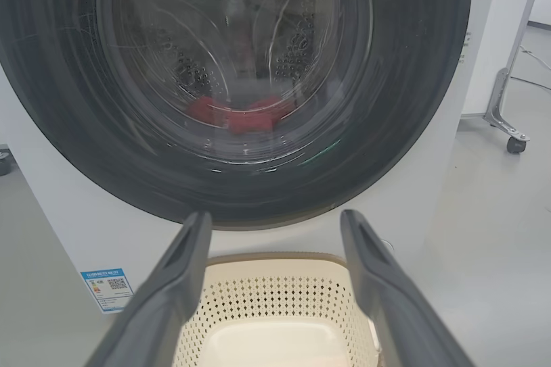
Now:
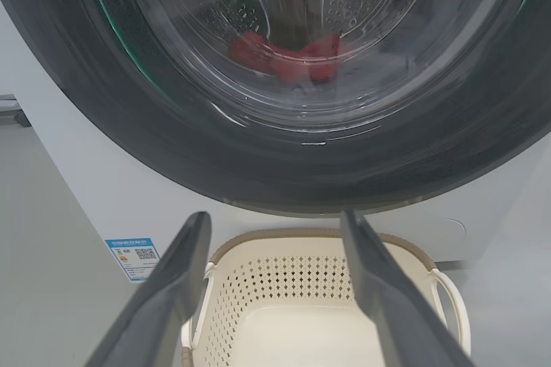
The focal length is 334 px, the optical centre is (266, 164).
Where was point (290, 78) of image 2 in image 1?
[239, 128]
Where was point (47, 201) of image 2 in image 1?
[21, 245]
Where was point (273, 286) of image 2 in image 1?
[233, 307]
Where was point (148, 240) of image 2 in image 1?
[120, 271]
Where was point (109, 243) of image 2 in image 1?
[84, 275]
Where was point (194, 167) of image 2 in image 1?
[161, 203]
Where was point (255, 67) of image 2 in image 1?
[211, 121]
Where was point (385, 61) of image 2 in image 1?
[309, 114]
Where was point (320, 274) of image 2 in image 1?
[274, 294]
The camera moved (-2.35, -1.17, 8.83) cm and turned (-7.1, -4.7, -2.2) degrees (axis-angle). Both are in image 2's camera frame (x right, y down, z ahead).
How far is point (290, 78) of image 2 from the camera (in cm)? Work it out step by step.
In image 1: (239, 128)
Lens distortion: small
With the camera's turn undone = (239, 128) rotated by (7.1, 4.7, 2.2) degrees = (268, 85)
Shift in x = 268 − 290 = -22 px
Pixels from centre = 268 − 266 = 2 px
Depth = (focal length × move right − pixels from centre × move ahead) / shift = (334 × (-2.35) − 2 × 8.83) / (-22) = (-784.9 − 17.66) / (-22) = -802.56 / (-22) = 36.5 cm
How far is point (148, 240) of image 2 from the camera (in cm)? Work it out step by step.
In image 1: (120, 271)
Lens distortion: small
With the camera's turn undone = (120, 271) rotated by (7.1, 4.7, 2.2) degrees = (152, 220)
Shift in y = 220 − 240 = -20 px
Pixels from centre = 220 − 164 = 56 px
Depth = (focal length × move down − pixels from centre × move ahead) / shift = (334 × (-1.17) − 56 × 8.83) / (-20) = (-390.78 − 494.48) / (-20) = -885.26 / (-20) = 44.3 cm
